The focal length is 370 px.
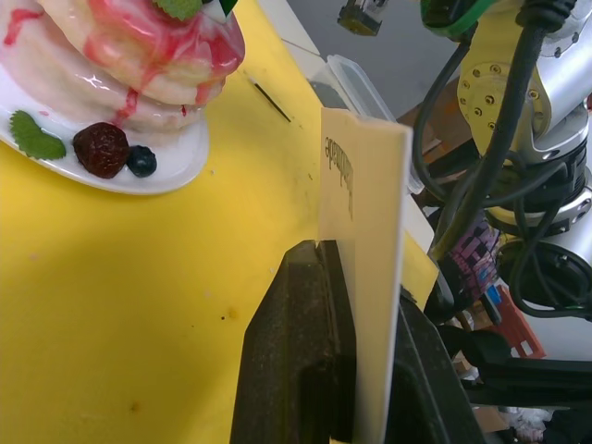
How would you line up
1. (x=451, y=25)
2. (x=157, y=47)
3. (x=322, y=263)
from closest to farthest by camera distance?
(x=322, y=263), (x=157, y=47), (x=451, y=25)

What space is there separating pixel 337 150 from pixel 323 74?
0.477 m

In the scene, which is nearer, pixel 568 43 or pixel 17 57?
pixel 17 57

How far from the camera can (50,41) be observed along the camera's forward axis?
11.1cm

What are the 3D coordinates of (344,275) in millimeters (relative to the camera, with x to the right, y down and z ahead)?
(9, 10, 67)

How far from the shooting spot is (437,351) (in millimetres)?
63

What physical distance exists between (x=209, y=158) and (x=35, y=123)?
3.28 inches

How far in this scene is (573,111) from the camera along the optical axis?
20.1 centimetres

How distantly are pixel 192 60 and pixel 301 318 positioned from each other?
0.098 metres

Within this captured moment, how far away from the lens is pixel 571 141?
20.3cm

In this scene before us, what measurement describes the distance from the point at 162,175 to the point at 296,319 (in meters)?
0.109

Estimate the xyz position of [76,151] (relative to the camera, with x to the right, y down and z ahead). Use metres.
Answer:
(-0.072, -0.023, 0.121)

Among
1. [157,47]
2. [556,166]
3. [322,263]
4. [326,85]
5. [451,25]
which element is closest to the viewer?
[322,263]

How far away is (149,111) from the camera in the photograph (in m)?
0.131

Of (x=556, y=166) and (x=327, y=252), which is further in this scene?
(x=556, y=166)

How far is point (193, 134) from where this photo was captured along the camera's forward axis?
17.6 centimetres

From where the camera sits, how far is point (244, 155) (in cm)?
21.6

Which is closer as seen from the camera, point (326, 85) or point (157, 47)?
point (157, 47)

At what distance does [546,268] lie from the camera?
267 mm

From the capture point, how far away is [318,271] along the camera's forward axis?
0.230 ft

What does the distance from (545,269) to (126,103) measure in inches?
11.52

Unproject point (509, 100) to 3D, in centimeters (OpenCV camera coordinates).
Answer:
(7.2, -4.1, 12.2)

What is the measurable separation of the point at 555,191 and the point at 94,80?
263 millimetres
